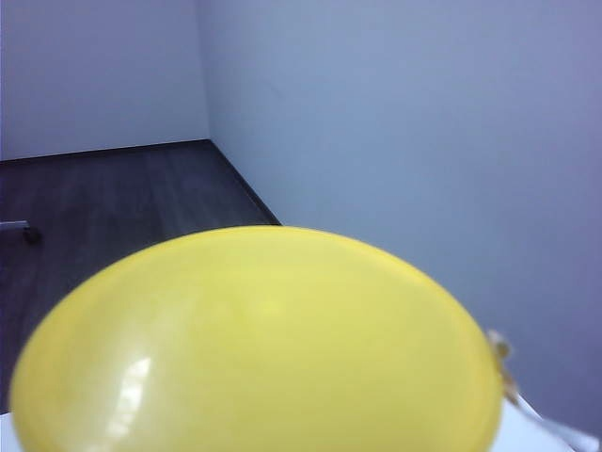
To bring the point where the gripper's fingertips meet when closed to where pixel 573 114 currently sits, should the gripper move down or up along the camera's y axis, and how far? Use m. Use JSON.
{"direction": "up", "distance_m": 0.187}

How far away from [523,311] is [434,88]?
430 mm

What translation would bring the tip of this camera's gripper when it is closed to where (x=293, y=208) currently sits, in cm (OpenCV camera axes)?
(-3.7, -9.6, 147.0)

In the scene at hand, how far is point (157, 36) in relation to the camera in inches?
93.31

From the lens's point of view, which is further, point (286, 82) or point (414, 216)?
point (286, 82)

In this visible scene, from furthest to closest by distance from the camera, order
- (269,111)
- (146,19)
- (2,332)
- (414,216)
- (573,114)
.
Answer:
(146,19) → (269,111) → (2,332) → (414,216) → (573,114)

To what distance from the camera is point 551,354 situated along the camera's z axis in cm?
69.4

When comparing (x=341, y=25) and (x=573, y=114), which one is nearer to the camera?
(x=573, y=114)

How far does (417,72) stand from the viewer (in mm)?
840

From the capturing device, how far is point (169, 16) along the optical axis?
234.1 cm

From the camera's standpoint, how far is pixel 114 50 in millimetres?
2342

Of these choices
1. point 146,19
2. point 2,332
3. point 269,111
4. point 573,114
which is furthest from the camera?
point 146,19

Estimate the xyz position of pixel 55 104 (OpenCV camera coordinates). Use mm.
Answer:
(-1399, -666, 2393)

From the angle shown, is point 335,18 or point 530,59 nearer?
point 530,59

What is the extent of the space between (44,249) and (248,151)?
0.915 m

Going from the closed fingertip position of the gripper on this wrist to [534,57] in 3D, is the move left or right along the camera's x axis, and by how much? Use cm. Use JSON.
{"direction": "right", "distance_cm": 33.7}

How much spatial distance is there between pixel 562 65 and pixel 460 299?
465mm

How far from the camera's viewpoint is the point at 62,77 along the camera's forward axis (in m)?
2.334

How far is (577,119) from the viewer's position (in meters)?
0.581

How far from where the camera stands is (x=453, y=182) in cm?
81.5

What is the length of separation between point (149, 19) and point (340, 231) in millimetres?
1805

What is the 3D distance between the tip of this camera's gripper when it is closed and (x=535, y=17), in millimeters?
687

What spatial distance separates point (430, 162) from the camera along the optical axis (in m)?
0.862

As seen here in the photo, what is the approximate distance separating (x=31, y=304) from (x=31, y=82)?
1.498 metres

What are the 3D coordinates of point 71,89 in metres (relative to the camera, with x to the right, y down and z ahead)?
(-1.297, -0.745, 2.379)

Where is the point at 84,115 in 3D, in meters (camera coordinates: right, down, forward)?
(-1.274, -0.626, 2.465)

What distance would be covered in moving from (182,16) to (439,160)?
2.058 m
